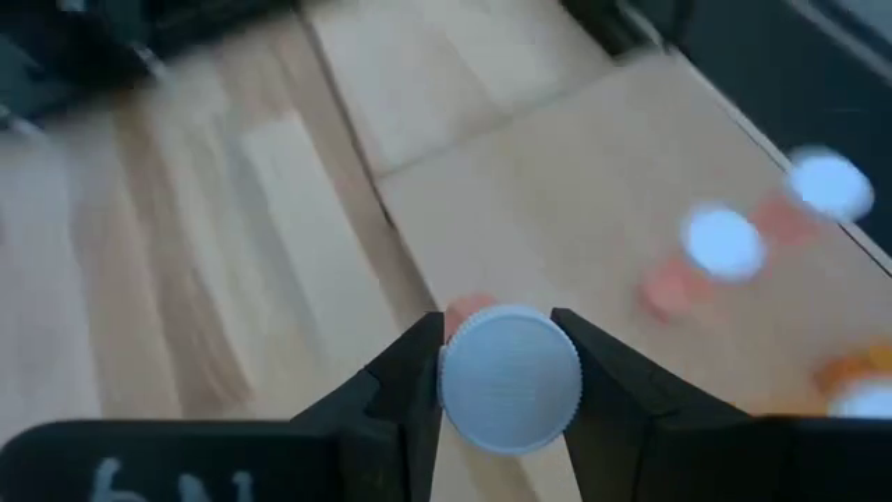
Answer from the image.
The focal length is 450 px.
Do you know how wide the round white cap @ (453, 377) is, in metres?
Around 0.026 metres, I'd say.
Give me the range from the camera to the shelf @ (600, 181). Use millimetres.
Roughly 231 millimetres from the viewpoint.
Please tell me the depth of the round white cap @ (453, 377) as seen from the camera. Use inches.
3.2 inches or so.
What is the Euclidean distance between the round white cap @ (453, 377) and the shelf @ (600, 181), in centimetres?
Approximately 17.7 centimetres.
